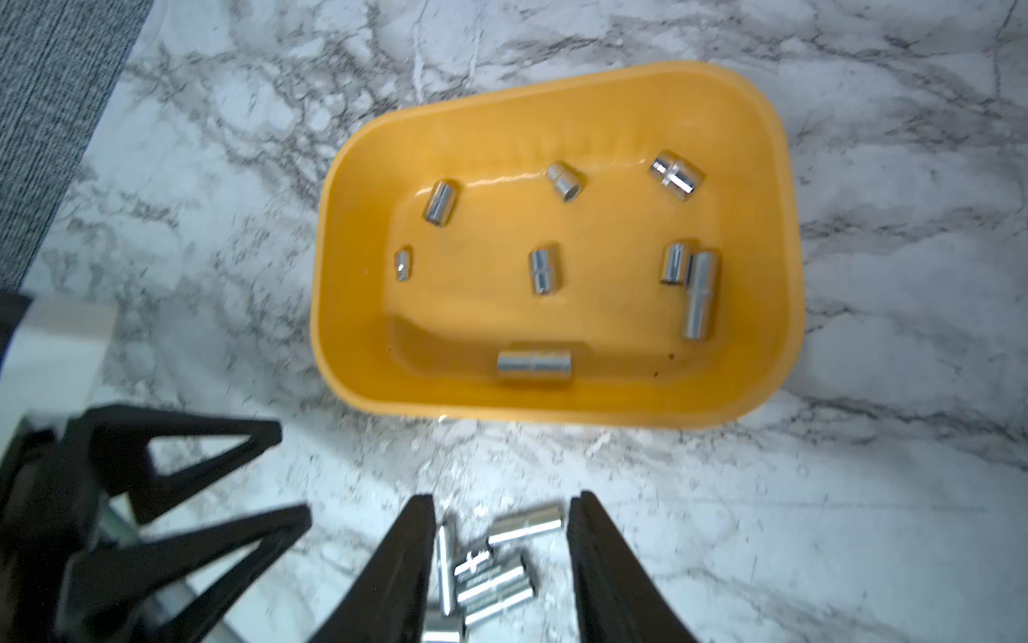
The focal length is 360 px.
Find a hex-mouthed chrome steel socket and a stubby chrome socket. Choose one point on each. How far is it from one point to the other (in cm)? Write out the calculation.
Hex-mouthed chrome steel socket: pixel (565, 181), depth ≈ 23.6 cm
Stubby chrome socket: pixel (680, 177), depth ≈ 21.5 cm
Gap across the image ≈ 6.5 cm
Depth gap = 23.6 - 21.5 = 2.1 cm
Total distance = √(gap across the image² + depth gap²) = √(6.5² + 2.1²) = 6.8 cm
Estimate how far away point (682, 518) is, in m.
0.21
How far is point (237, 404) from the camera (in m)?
0.29
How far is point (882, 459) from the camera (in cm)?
18.7
